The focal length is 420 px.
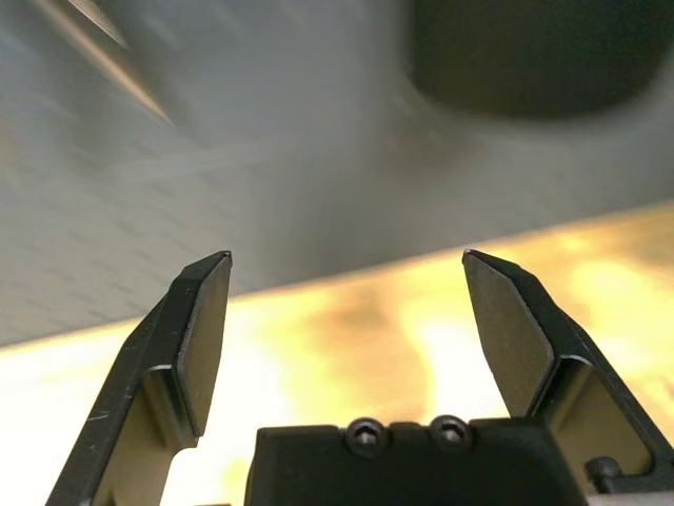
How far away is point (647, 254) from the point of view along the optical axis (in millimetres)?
325

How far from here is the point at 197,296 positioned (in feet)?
0.330

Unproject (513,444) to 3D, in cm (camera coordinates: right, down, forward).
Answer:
(2.6, 2.8, 6.0)

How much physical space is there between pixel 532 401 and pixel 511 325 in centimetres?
1.8

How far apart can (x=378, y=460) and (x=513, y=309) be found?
0.054 metres

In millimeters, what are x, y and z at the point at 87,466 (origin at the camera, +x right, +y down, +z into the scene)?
(-39, 33, 65)

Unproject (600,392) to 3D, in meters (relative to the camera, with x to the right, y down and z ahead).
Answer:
(0.047, 0.024, 0.073)

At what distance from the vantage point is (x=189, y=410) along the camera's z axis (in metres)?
0.090

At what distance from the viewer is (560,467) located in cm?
5.8

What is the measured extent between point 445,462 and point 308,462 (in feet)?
0.064

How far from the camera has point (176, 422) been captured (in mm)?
90

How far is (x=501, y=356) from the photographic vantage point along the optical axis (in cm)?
10.2

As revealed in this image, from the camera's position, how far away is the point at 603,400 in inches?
2.83

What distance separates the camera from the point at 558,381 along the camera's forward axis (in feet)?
0.263

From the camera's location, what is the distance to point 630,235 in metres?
0.333
